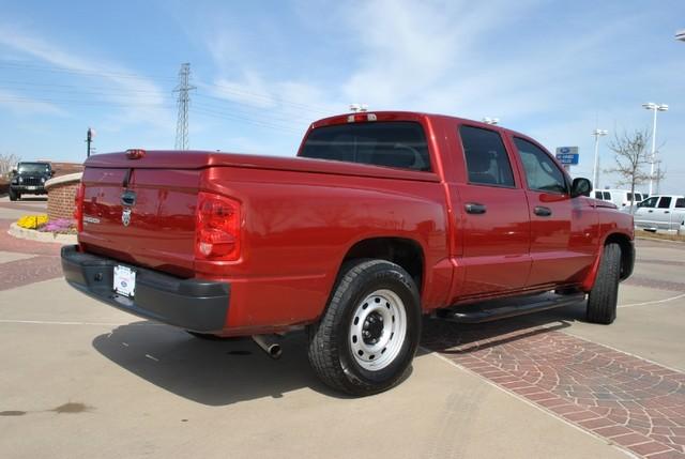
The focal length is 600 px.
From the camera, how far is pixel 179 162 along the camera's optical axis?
3.41 m

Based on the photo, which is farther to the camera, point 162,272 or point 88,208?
point 88,208

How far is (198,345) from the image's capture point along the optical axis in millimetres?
5008

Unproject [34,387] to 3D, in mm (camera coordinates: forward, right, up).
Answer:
(3900, -2001, -1030)

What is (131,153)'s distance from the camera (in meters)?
3.85

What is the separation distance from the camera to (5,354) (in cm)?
460

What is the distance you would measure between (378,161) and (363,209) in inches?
51.5

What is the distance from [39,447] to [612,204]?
5.84 metres

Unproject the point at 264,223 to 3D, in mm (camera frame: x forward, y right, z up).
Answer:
(3246, -420, 35)

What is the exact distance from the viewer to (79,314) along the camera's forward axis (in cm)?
604

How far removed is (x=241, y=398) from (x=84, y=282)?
4.40 feet

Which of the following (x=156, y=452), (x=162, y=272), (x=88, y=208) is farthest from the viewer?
(x=88, y=208)

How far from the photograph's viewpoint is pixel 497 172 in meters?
5.06

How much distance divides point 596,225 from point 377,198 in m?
3.22

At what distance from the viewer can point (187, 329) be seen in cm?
324

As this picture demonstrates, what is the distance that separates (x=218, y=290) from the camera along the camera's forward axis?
3148 mm

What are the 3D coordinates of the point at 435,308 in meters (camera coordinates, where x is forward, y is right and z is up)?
(4.55, 0.70, -0.60)

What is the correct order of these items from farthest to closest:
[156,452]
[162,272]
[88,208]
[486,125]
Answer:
[486,125], [88,208], [162,272], [156,452]

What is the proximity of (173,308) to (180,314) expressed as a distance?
6 cm

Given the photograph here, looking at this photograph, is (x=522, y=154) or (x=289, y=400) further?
(x=522, y=154)

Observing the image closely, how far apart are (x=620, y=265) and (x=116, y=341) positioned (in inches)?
204

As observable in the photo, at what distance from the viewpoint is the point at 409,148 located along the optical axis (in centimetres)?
472
